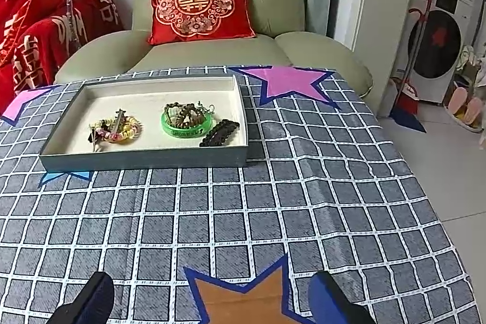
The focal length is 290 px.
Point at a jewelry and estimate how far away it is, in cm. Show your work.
Position in the image: (182, 119)
Edges: (161, 120), (212, 120)
Size in pixels = 212 - 161 = 51 px
True size ≈ 7.7 cm
Depth = focal length * true size / size in pixels = 290 * 7.7 / 51 = 43.8 cm
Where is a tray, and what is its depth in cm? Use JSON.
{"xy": [150, 152], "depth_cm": 35.7}
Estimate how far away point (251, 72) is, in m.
0.567
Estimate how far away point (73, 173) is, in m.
0.382
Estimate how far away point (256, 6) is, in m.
1.013
